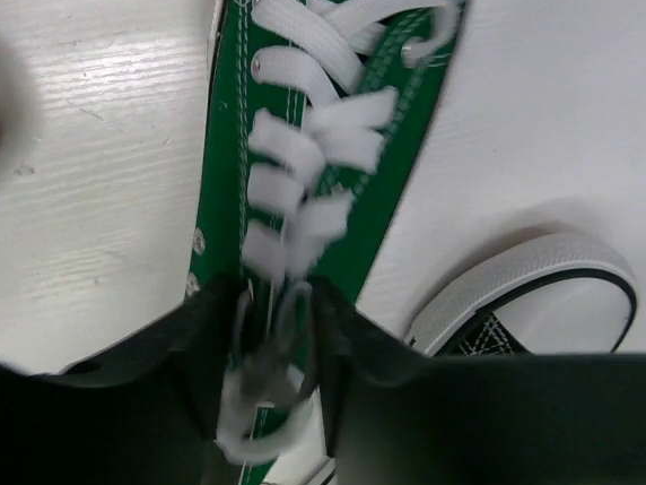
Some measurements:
Question: Would a coin placed midway between the green sneaker at column 333, row 51 and the shoe at column 557, row 294 be on the left of the shoe at column 557, row 294 in the photo?
A: yes
B: no
Answer: A

Question: Turn the photo upside down with a half-turn. Is the green sneaker at column 333, row 51 then to the left or right of the shoe at column 557, row 294?
A: left
B: right
Answer: B

